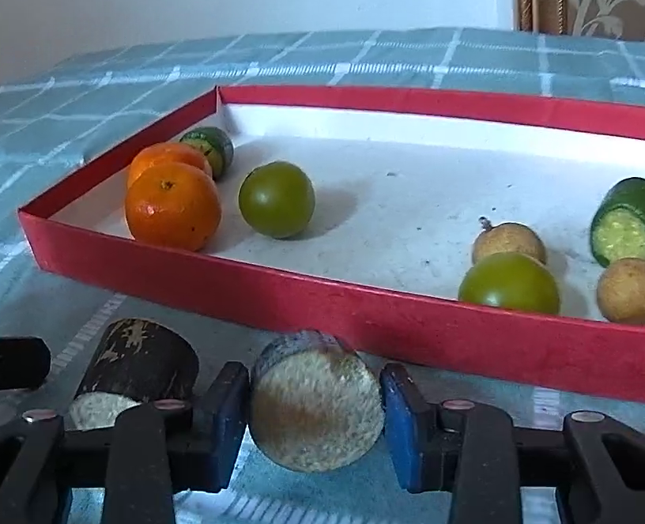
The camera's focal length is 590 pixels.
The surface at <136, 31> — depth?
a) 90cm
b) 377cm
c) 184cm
a) 90cm
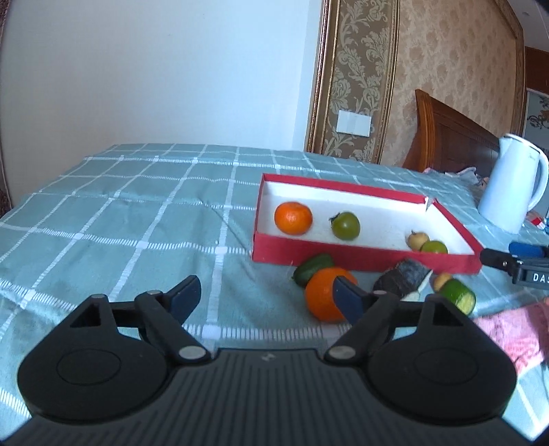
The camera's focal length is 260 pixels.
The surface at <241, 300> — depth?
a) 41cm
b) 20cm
b) 20cm
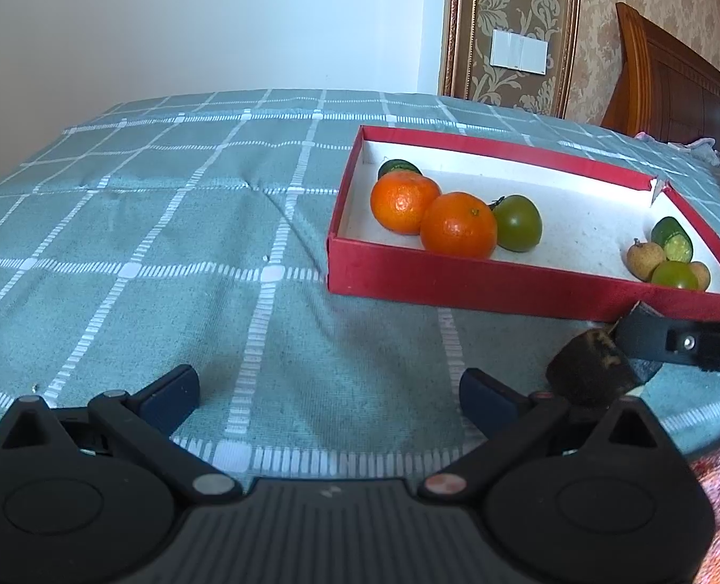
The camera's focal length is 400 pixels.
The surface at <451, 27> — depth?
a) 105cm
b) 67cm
b) 67cm
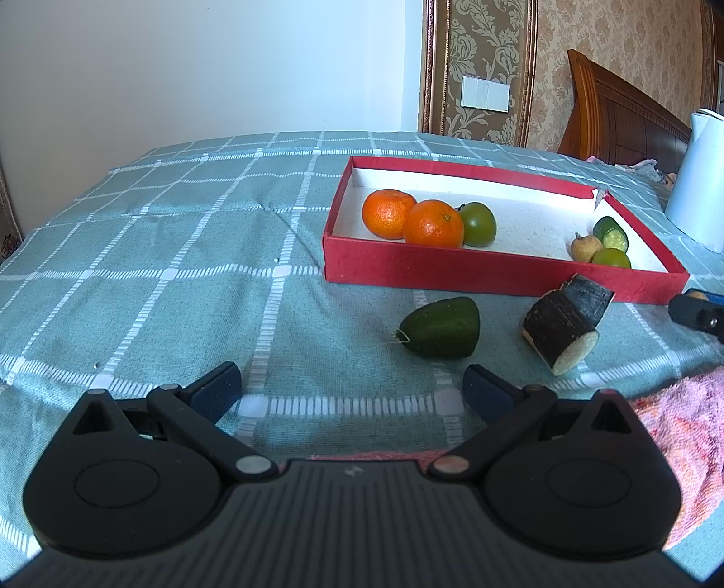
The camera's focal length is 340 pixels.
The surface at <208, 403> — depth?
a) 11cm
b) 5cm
a) 11cm
